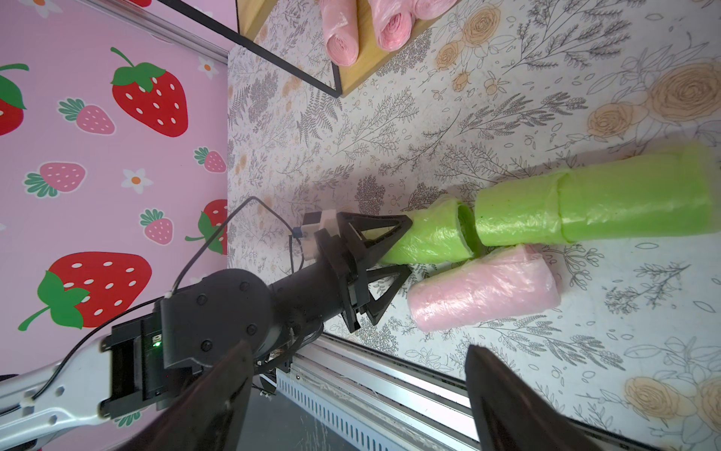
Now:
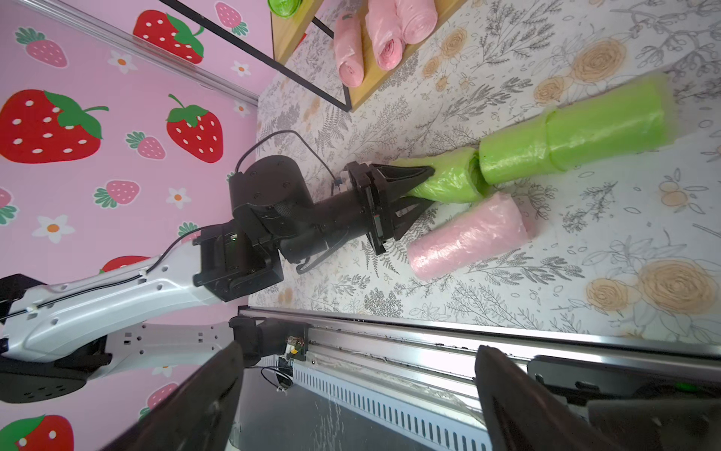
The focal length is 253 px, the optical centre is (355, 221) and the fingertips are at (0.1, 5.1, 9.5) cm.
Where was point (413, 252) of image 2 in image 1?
[415, 302]
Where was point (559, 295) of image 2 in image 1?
[589, 382]
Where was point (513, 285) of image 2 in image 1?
[533, 356]
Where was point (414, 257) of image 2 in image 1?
[416, 308]
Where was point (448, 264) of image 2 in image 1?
[457, 321]
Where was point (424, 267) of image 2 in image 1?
[427, 321]
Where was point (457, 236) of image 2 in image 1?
[469, 293]
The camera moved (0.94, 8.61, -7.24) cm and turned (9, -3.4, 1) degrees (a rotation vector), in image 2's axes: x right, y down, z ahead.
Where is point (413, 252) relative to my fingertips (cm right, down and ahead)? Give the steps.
In image 1: (415, 302)
Lens distortion: small
With the camera's turn undone = (415, 302) rotated by (-9, 3.4, -1) degrees = (438, 349)
Parallax in y = 349 - 252 = 97 px
Pixels from centre = 349 - 221 = 128 px
Depth = (focal length * move down - pixels from centre * move ahead) / parallax = (253 * 8.61 - 128 * (-7.24)) / 97 = (2178.33 - (-926.72)) / 97 = 3105.05 / 97 = 32.0 cm
Right of the camera: about 7.3 cm
Down from the camera: about 3.7 cm
Offset = (right, down, depth) - fingertips = (7.3, 3.7, 32.0) - (0.1, 5.1, 9.5) = (7.2, -1.4, 22.5) cm
If I closed now, would that point be between the fingertips? no
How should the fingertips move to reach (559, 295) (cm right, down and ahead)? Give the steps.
In image 1: (589, 382)
Lens distortion: small
With the camera's turn undone = (589, 382) rotated by (-9, 3.4, -1) degrees = (656, 453)
Parallax in y = 453 - 295 = 158 px
Pixels from centre = 453 - 221 = 232 px
Depth = (focal length * move down - pixels from centre * move ahead) / parallax = (253 * 8.61 - 232 * (-7.24)) / 158 = (2178.33 - (-1679.68)) / 158 = 3858.01 / 158 = 24.4 cm
Right of the camera: about 19.8 cm
Down from the camera: about 6.8 cm
Offset = (right, down, depth) - fingertips = (19.8, 6.8, 24.4) - (0.1, 5.1, 9.5) = (19.7, 1.7, 14.9) cm
If I closed now, would that point be between the fingertips? no
